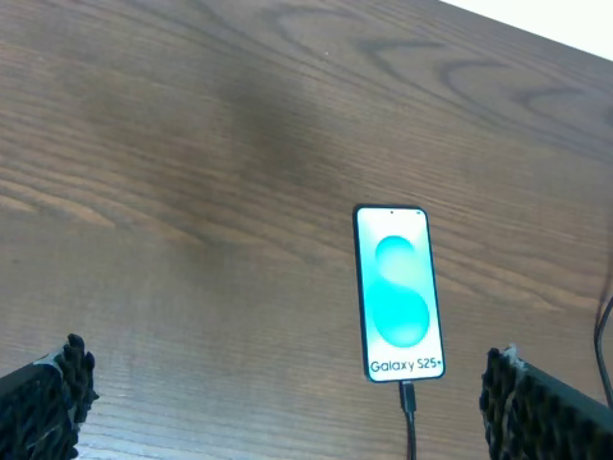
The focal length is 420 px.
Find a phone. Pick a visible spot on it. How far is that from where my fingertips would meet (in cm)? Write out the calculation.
Where the fingertips would meet: at (286, 377), depth ≈ 9.5 cm
Phone: at (402, 340), depth ≈ 36.8 cm
Ahead = object depth - fingertip depth = 36.8 - 9.5 = 27.3 cm
Right of the fingertips ≈ 10.1 cm
Down from the fingertips ≈ 6.4 cm
Distance = √(ahead² + right² + down²) = √(27.3² + 10.1² + 6.4²) = 29.8 cm
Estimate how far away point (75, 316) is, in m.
0.314
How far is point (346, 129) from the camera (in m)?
0.419
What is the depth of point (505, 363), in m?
0.092
